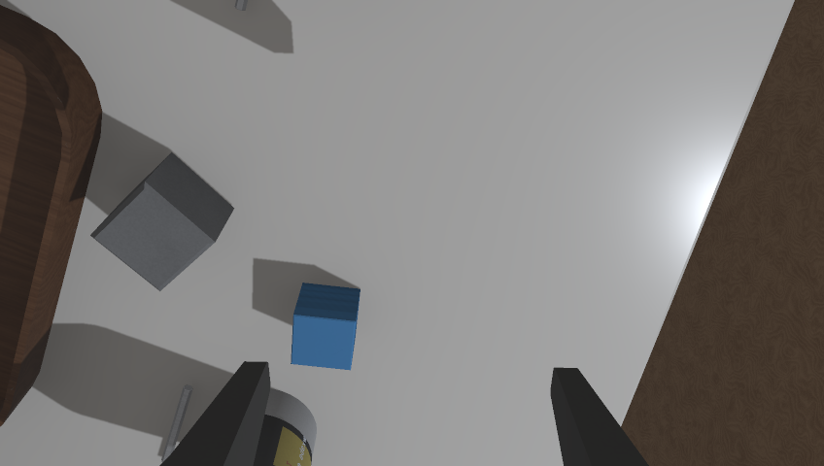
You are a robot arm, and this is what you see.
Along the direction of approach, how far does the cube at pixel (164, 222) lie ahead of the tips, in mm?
Looks like 66 millimeters.

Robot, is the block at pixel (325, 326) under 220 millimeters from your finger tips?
yes

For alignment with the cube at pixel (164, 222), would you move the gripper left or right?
Left, judging by the image.

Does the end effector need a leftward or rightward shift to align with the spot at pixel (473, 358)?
Confirmed: right.

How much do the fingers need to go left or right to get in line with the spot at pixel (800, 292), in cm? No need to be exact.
Something like 26 centimeters right.

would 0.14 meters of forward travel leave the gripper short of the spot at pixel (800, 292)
yes

